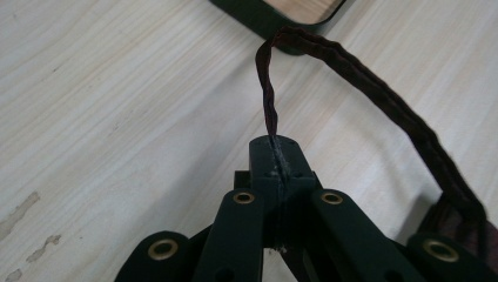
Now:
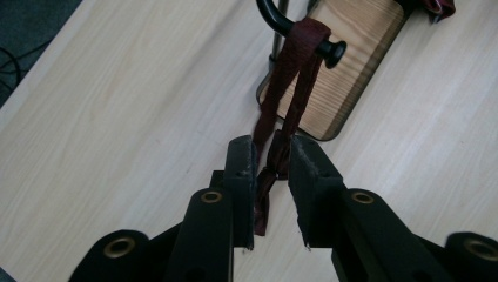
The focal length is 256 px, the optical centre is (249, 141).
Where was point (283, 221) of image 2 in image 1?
[217, 174]
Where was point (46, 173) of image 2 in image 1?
out of view
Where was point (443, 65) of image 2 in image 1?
out of view
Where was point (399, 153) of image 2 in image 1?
[421, 86]
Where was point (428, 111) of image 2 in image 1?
[459, 35]
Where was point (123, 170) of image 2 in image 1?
out of view
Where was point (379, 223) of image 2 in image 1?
on the gripper
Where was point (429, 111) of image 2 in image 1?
[461, 35]
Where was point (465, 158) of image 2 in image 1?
out of view
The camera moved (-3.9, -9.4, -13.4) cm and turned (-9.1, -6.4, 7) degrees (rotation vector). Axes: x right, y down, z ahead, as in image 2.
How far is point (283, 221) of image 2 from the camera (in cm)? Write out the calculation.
Match in image 1: (217, 174)
Lens distortion: small
Corrected for the turn = (217, 174) rotated by (9.1, 6.4, -7) degrees = (248, 135)
Disparity in y = 135 - 221 = -86 px
Pixels from centre = 135 - 141 = -6 px
Depth = (focal length * move down - pixels from centre * move ahead) / disparity = (256 * (-9.4) - (-6) * (-13.4)) / (-86) = (-2406.4 - 80.4) / (-86) = -2486.8 / (-86) = 28.9 cm
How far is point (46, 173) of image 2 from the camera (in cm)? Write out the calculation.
Match in image 1: out of view, so can't triangulate
Depth by eye ≈ 31.5 cm
